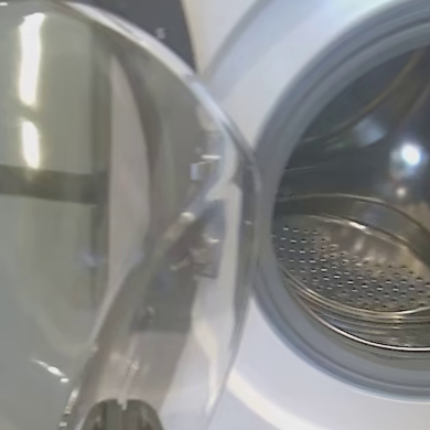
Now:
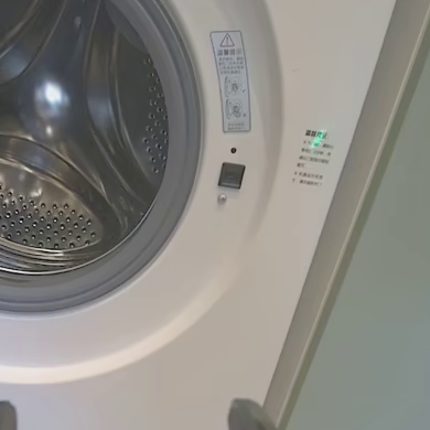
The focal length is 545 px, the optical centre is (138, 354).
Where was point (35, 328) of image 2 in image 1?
[412, 411]
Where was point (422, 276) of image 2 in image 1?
out of view
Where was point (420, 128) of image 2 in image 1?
out of view
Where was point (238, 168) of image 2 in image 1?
out of view
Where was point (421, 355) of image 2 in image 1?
out of view
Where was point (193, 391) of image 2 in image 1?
out of view
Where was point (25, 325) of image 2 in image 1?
[401, 408]
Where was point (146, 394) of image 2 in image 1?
out of view
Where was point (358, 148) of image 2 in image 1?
out of view
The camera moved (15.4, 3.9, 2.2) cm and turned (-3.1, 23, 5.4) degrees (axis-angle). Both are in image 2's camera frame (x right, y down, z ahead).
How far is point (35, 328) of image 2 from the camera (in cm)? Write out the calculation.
Same point in image 1: (412, 411)
Lens distortion: small
With the camera's turn undone = (412, 411) rotated by (3.1, -23, -5.4) degrees = (175, 363)
Parallax in x = 175 - 35 = 140 px
Pixels from centre = 175 - 138 = 37 px
Depth = (focal length * move right - pixels from centre * move ahead) / parallax = (545 * 15.4 - 37 * 2.2) / 140 = (8393 - 81.4) / 140 = 8311.6 / 140 = 59.4 cm
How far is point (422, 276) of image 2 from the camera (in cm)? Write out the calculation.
Same point in image 1: out of view, so can't triangulate
Depth: about 55.6 cm
